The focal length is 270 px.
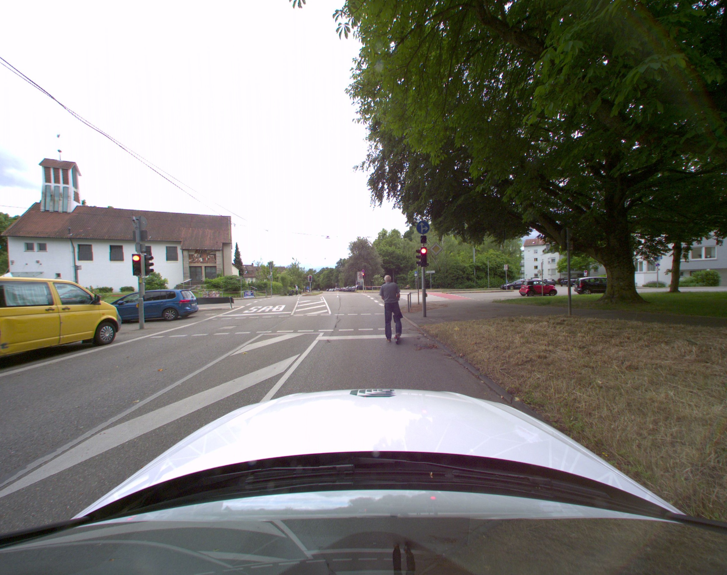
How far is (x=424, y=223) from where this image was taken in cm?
1210

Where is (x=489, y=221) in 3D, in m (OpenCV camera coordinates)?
(6.94, -3.63, 15.68)

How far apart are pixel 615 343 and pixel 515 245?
47.3 m

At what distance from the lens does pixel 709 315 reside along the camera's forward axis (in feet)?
26.5

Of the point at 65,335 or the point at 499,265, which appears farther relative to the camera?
the point at 499,265

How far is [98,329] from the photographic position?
7.79 meters

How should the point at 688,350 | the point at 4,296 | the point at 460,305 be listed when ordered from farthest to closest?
the point at 460,305
the point at 4,296
the point at 688,350

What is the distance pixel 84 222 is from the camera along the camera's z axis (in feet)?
129

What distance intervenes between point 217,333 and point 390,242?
65.3 meters

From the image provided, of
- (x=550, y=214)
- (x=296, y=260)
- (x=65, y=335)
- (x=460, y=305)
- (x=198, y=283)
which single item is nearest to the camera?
(x=65, y=335)

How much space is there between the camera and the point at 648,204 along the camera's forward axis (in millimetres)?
12773

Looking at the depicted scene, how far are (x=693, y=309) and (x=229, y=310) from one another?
72.2 ft

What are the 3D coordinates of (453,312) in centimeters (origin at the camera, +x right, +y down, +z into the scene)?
(415, 127, 1327)

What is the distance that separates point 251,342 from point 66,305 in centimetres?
468

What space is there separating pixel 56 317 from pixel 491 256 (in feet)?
150

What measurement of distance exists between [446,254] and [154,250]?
146 feet

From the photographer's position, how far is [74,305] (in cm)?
717

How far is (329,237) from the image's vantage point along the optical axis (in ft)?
92.7

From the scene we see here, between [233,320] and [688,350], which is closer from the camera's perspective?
[688,350]

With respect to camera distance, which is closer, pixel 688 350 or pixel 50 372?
pixel 688 350

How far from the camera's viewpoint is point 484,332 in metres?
6.54

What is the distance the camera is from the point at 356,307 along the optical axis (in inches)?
713

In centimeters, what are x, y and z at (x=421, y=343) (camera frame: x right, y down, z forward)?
(139, 150, 719)
